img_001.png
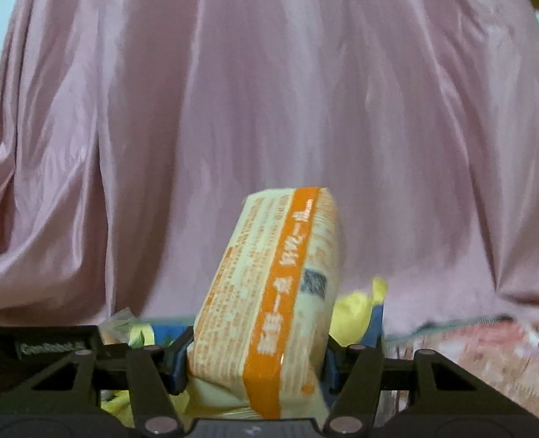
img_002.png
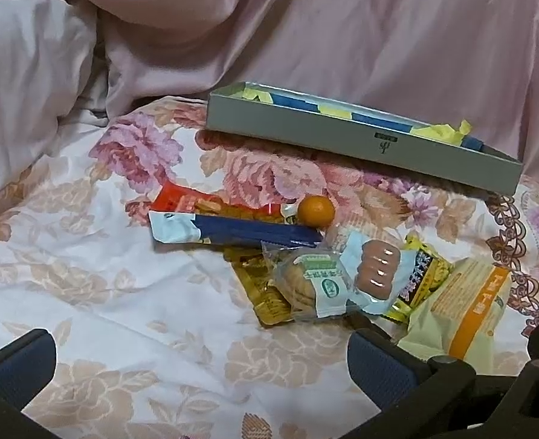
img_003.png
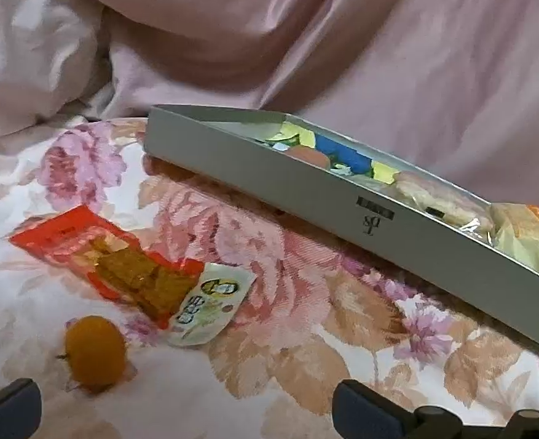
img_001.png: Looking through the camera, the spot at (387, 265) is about 45.0 centimeters away.
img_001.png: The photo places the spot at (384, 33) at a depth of 39.0 centimeters.
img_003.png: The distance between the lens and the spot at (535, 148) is 51.3 centimeters.
